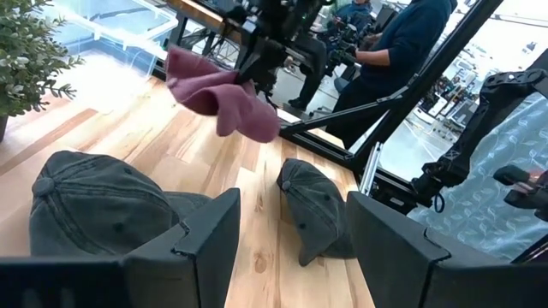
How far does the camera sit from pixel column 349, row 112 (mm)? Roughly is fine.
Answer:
Approximately 775 millimeters
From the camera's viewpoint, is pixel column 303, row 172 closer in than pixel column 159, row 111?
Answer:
Yes
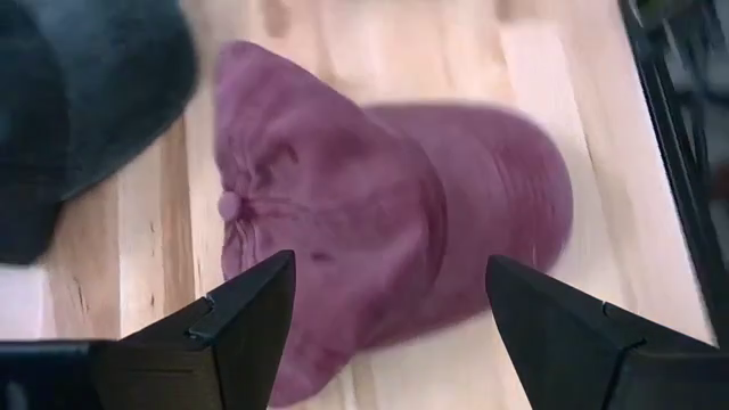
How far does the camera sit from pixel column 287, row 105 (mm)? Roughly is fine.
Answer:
Approximately 197 millimeters
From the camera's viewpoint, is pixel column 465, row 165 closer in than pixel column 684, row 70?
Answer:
Yes
